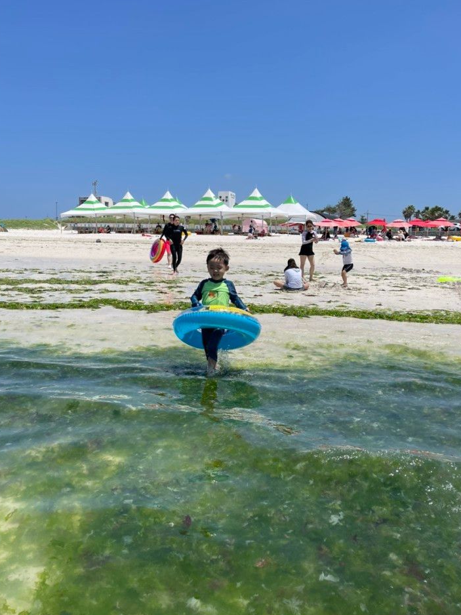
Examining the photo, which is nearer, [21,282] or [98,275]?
[21,282]

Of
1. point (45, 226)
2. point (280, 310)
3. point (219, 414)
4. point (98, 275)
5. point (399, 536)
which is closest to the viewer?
point (399, 536)

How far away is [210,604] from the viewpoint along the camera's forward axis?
226cm

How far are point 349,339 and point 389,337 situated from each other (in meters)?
0.66

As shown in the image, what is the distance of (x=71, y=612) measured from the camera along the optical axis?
86.7 inches

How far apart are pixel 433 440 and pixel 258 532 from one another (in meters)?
1.86

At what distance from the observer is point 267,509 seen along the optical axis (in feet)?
9.66

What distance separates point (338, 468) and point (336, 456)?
16cm

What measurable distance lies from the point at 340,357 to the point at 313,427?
2442 millimetres

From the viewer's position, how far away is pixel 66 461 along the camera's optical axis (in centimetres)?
348

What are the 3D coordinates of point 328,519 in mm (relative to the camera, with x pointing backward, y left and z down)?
(-2865, -568, 1224)

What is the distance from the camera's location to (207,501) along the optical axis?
9.88 feet

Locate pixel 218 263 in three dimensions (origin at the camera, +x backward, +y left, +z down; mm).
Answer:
(-5483, 137, -480)

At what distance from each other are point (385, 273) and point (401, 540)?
16.8 m

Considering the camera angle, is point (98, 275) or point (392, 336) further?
point (98, 275)

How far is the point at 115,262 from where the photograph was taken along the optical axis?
21.6 m

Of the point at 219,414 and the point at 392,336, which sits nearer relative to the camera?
the point at 219,414

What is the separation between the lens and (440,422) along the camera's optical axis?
14.0 ft

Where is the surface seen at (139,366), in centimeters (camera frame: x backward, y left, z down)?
(-583, 107, 69)

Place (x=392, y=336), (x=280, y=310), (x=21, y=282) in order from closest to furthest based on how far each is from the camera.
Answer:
(x=392, y=336)
(x=280, y=310)
(x=21, y=282)

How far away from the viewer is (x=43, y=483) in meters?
3.19

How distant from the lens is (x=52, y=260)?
22.0 m

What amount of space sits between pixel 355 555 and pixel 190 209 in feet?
147
